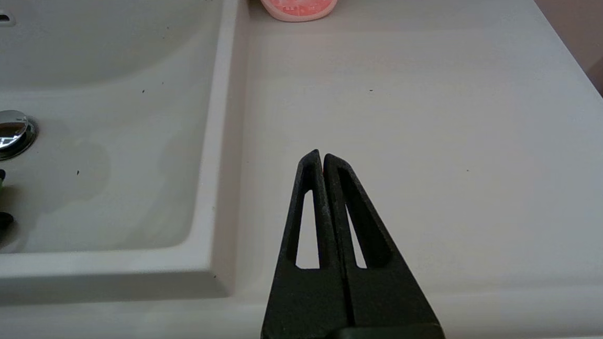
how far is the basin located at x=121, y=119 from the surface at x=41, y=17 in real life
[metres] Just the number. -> 0.144
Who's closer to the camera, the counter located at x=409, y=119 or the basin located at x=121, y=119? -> counter
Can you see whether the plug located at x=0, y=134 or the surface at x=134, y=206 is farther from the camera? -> plug located at x=0, y=134
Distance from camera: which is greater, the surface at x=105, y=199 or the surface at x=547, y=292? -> surface at x=105, y=199
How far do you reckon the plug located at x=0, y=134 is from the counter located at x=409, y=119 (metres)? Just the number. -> 0.470
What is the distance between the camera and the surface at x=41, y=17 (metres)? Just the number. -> 0.389
